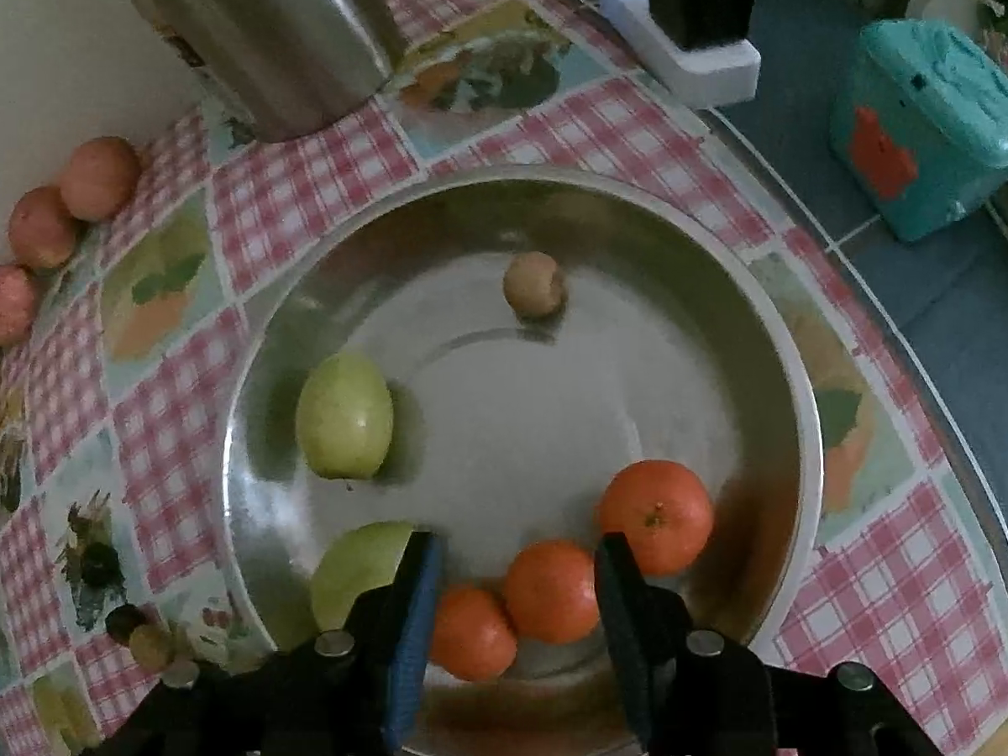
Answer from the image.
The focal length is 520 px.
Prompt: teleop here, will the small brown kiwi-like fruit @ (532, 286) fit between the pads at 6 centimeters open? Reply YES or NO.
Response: YES.

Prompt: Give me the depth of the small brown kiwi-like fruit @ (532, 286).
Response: 19.5 centimeters.

